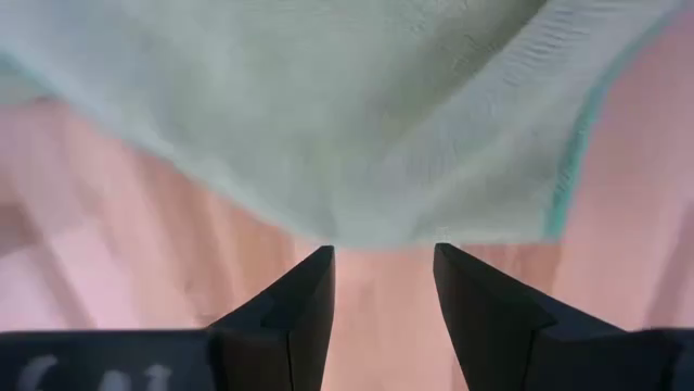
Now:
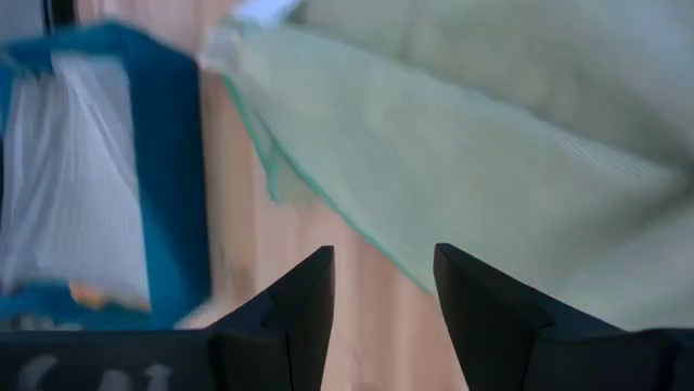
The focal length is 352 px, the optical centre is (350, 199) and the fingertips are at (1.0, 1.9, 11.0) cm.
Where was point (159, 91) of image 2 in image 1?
out of view
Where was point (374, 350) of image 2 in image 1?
[204, 280]
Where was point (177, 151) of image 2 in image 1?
out of view
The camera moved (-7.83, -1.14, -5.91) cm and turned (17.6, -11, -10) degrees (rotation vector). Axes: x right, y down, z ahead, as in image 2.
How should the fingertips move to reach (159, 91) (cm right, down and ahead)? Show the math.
Same point in image 1: out of view, so can't triangulate
Depth ~ 26.7 cm
Right of the camera = (x - centre x) * depth / focal length = (159 - 350) * 26.7 / 352 = -14.5 cm
Down from the camera = (y - centre y) * depth / focal length = (91 - 199) * 26.7 / 352 = -8.2 cm
From the fingertips = (right, down, depth) - fingertips = (-14.5, -8.2, 26.7) - (1.0, 1.9, 11.0) = (-15.5, -10.1, 15.7) cm
If I closed now, would that point be between the fingertips? no
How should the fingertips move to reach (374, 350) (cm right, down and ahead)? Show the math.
Same point in image 1: (204, 280)
Lens distortion: small
Without the rotation = (204, 280) rotated by (-17.6, 11, 10) degrees = (245, 373)
Shift in x = 245 - 374 = -129 px
Pixels from centre = 245 - 350 = -105 px
Depth = (focal length * move right - pixels from centre * move ahead) / shift = (352 * (-7.83) - (-105) * (-5.91)) / (-129) = (-2756.16 - 620.55) / (-129) = -3376.71 / (-129) = 26.2 cm
Right of the camera = (x - centre x) * depth / focal length = (374 - 350) * 26.2 / 352 = 1.8 cm
Down from the camera = (y - centre y) * depth / focal length = (350 - 199) * 26.2 / 352 = 11.2 cm
From the fingertips = (right, down, depth) - fingertips = (1.8, 11.2, 26.2) - (1.0, 1.9, 11.0) = (0.8, 9.3, 15.2) cm
If I closed now, would that point be between the fingertips? no
